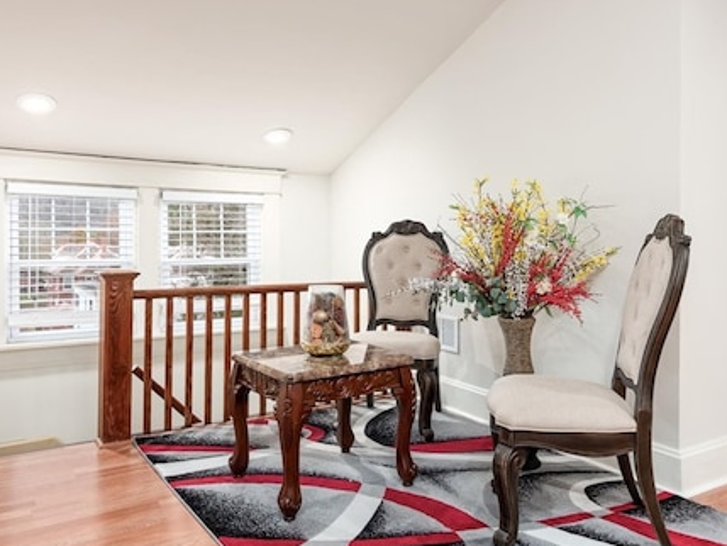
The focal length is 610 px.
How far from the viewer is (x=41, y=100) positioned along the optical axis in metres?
3.77

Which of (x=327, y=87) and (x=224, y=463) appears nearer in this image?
(x=224, y=463)

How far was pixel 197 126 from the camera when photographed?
4337mm

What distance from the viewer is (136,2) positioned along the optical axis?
3072 millimetres

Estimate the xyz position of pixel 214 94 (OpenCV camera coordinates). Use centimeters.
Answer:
(-95, -115, 395)

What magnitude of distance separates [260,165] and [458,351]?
2.37m

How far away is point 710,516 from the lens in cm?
232

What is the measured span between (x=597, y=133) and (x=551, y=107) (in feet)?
1.22

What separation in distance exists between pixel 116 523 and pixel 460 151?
110 inches

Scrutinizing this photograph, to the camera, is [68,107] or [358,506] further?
[68,107]

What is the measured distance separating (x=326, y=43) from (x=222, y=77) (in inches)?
27.0

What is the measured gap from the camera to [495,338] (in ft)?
11.9

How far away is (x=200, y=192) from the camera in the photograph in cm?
498

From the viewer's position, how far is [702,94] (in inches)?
103

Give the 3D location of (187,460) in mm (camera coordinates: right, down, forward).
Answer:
(-852, 910, 3023)

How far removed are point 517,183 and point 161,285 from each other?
292cm

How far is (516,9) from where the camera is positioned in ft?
11.3

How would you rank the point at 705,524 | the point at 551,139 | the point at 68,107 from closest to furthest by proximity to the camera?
the point at 705,524, the point at 551,139, the point at 68,107

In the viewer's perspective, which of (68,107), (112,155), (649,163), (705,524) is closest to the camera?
(705,524)

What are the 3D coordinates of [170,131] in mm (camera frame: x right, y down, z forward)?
(-1354, -998, 4360)

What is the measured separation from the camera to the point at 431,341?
3.36m

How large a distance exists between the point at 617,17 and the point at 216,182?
3.28 metres

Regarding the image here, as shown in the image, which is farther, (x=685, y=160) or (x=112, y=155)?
(x=112, y=155)
